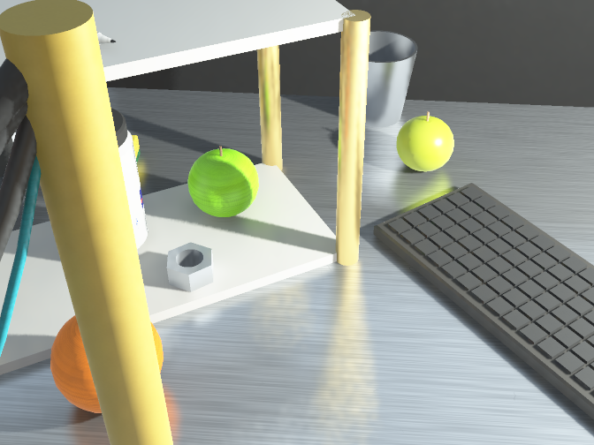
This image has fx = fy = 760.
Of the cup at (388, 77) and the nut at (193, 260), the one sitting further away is the cup.
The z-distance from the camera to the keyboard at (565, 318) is 62.9 cm.
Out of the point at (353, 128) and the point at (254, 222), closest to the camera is the point at (353, 128).
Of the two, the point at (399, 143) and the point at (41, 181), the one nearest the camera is the point at (41, 181).
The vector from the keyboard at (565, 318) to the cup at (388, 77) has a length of 35.1 cm.
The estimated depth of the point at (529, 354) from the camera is 60.4 cm.
